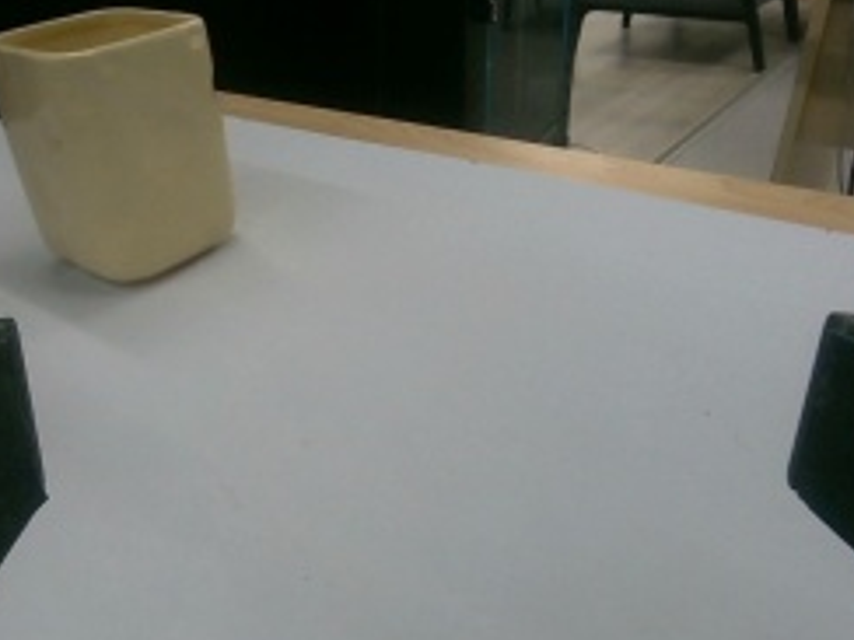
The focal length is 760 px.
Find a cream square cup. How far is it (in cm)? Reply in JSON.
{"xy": [113, 141], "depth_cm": 33.0}
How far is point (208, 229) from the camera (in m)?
0.386
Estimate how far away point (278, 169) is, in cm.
49.5
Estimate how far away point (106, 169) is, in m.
0.335
